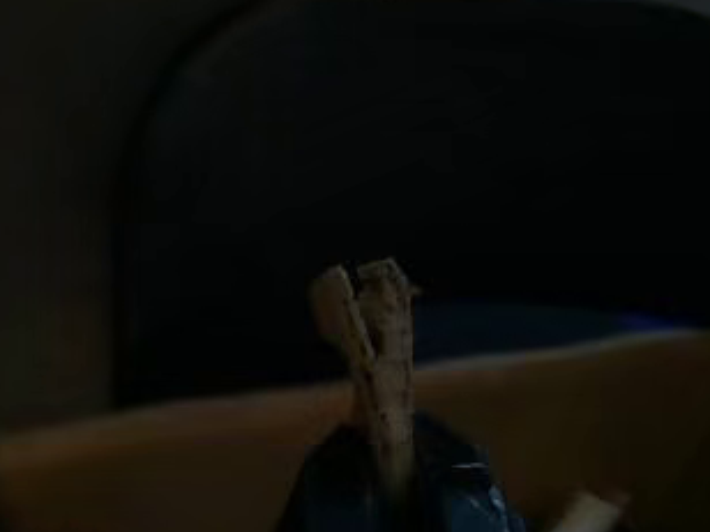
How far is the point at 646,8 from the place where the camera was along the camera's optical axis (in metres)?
0.494

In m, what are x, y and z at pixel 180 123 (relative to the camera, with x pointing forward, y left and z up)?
(0.443, 0.081, 0.066)

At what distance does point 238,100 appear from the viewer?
0.447 m

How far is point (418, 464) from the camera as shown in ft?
0.291

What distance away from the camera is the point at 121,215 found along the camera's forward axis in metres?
0.471

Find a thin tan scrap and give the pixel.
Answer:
[365,348]

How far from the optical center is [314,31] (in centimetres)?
44.5

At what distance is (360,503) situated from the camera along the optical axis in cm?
8.3

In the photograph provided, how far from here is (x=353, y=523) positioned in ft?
0.265

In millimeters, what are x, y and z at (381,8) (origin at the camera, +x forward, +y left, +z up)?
(453, -12, 120)

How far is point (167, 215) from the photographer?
461mm

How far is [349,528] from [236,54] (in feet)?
1.237
